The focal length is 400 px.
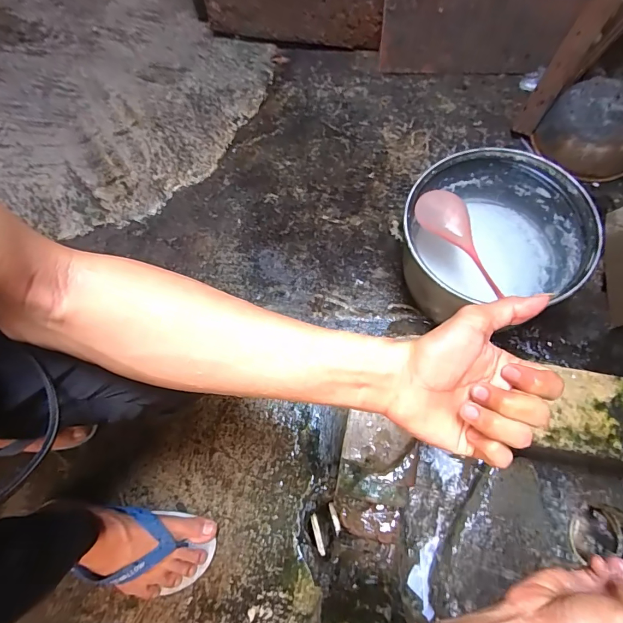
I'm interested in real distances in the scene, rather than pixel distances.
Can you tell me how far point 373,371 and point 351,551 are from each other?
0.38 m

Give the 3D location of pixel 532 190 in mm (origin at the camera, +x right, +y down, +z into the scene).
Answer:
(314, -171, 555)

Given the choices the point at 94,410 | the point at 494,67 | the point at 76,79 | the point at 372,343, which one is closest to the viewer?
the point at 372,343

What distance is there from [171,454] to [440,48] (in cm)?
87.9

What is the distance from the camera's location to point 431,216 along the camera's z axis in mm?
534

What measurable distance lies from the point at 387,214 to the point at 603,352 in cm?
40.4

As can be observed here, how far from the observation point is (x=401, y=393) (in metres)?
0.27

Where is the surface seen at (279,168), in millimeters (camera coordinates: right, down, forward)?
(-59, -269, 767)

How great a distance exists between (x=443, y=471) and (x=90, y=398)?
496mm

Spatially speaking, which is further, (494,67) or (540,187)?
(494,67)

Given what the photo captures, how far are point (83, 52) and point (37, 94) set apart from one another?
14.9cm

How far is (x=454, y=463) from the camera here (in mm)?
592

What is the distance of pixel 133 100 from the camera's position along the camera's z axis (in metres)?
0.84

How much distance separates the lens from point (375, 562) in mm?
498

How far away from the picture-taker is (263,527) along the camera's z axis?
0.52m

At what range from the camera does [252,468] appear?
55.5 cm

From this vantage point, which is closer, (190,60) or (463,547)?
(463,547)

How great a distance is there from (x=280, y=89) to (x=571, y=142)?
567mm

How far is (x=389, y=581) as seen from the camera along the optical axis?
47.0 cm

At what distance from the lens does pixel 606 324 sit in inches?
22.60

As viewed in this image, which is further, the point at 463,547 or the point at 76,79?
the point at 76,79

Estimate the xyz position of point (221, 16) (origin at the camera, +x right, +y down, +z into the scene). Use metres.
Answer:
(-0.187, -0.618, 0.865)

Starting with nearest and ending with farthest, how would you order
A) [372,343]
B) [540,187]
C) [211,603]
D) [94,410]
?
[372,343] → [94,410] → [211,603] → [540,187]
